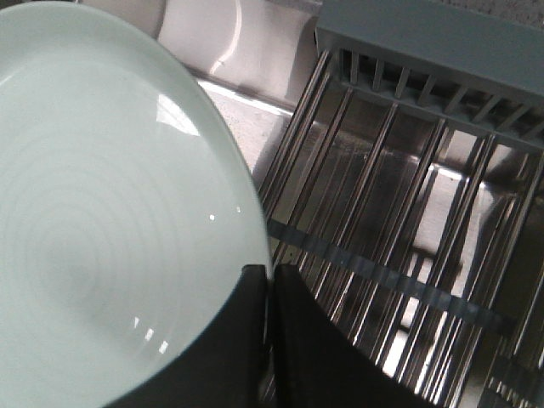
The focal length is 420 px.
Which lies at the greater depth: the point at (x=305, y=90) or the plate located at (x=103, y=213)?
the point at (x=305, y=90)
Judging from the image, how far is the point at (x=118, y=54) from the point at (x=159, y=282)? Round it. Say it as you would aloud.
three inches
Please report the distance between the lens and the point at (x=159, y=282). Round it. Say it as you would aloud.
six inches
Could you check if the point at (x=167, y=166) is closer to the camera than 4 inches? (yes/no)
no
